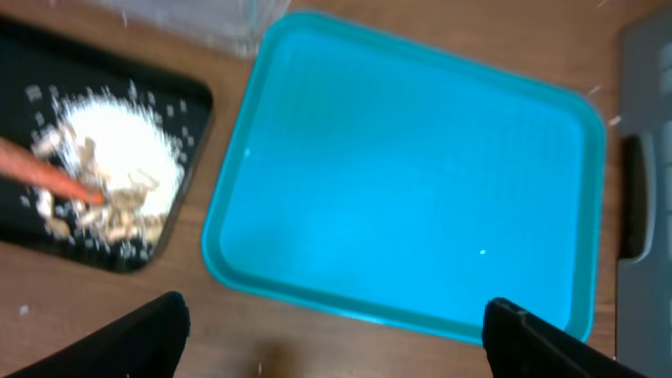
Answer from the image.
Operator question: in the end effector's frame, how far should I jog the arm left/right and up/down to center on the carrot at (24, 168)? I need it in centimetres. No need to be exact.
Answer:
27 left; 4 down
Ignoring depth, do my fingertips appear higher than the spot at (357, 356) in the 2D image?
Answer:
yes
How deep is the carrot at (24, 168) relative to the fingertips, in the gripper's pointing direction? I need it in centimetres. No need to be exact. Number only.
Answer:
20
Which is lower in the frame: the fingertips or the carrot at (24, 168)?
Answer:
the fingertips
